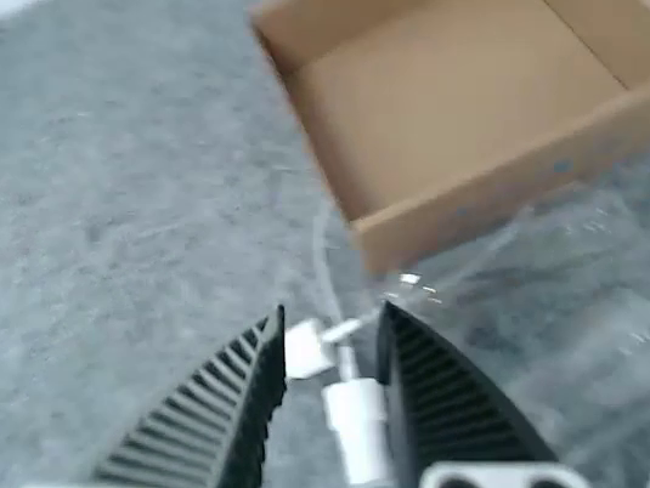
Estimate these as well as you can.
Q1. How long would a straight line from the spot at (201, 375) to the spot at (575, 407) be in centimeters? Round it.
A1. 19 centimeters.

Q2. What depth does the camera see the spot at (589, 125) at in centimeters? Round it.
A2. 24 centimeters.

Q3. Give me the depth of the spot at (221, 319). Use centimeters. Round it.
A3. 30 centimeters.

